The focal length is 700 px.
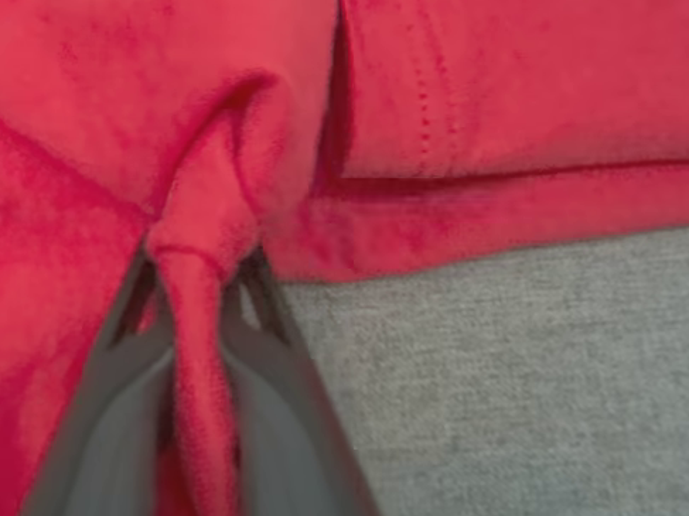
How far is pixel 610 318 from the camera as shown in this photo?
0.142 meters

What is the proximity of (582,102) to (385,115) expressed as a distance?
0.116 feet

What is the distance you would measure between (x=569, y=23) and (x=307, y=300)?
0.221 feet

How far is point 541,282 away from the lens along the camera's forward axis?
0.468 ft

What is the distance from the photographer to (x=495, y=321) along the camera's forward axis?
140 mm

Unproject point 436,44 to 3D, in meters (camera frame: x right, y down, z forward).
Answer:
(0.015, -0.035, 0.119)

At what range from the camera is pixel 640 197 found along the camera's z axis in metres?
0.143

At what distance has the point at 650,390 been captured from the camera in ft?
0.452

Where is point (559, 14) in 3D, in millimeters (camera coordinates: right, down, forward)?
(37, -42, 129)

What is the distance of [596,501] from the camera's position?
133 mm

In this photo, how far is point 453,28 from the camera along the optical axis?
0.397ft

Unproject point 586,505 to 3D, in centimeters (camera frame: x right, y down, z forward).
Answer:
(3.9, 4.1, 13.3)

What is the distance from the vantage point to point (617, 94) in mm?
130

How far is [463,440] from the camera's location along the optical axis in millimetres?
135

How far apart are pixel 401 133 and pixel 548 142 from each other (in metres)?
0.027
